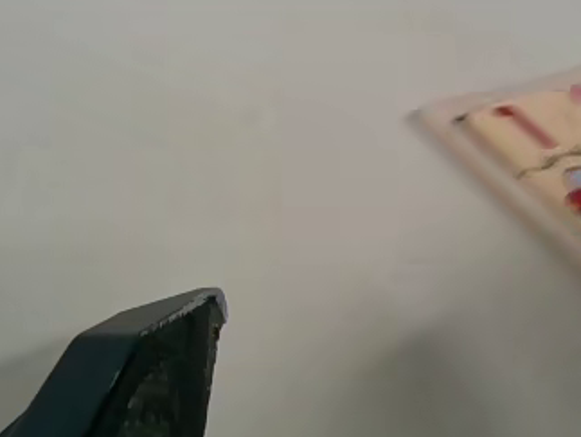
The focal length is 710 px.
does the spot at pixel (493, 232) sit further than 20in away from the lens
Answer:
No.
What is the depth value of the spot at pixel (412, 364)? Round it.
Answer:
The camera is 0.14m from the spot at pixel (412, 364).
